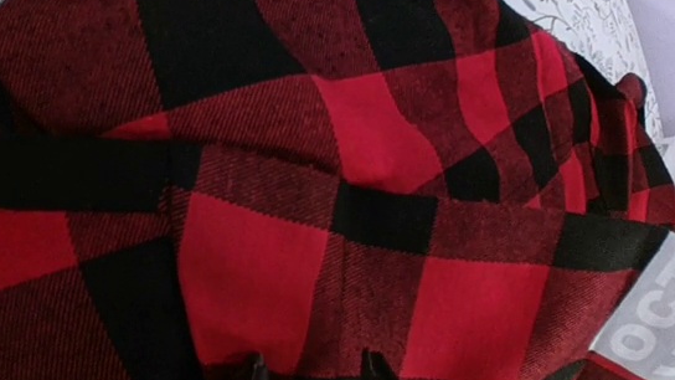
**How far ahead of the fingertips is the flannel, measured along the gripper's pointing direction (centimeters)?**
That'd be 3.1 centimetres.

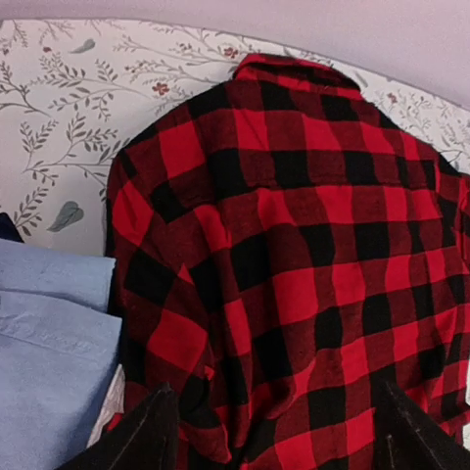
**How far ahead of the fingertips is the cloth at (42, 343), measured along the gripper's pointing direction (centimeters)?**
That'd be 3.1 centimetres.

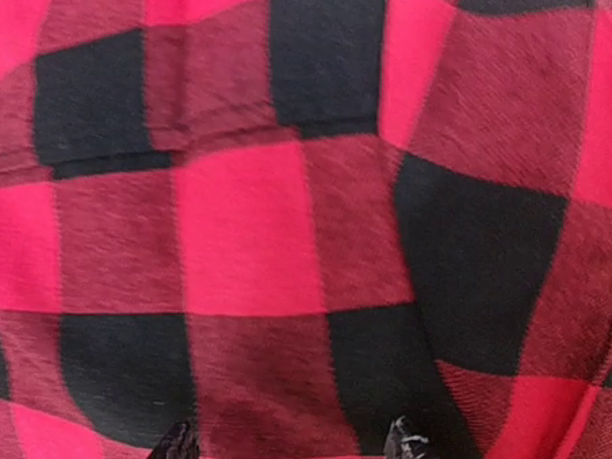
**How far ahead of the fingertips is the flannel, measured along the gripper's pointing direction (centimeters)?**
That'd be 4.2 centimetres.

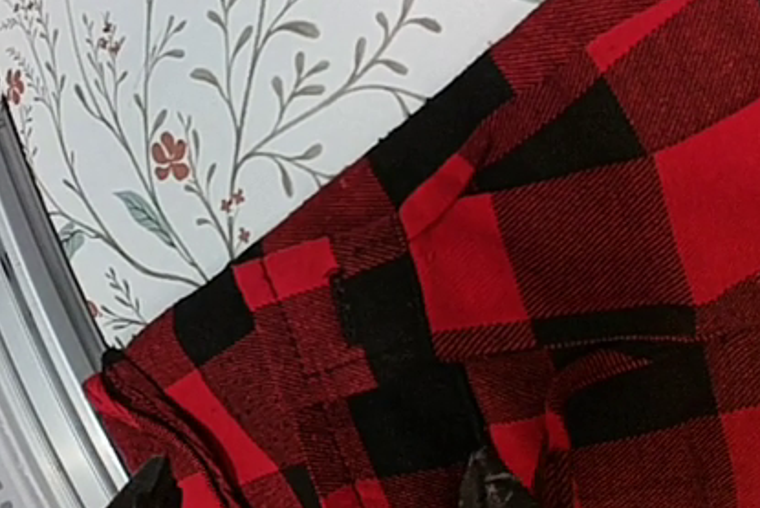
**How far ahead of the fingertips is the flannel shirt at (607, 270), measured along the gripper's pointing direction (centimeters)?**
That'd be 3.3 centimetres.

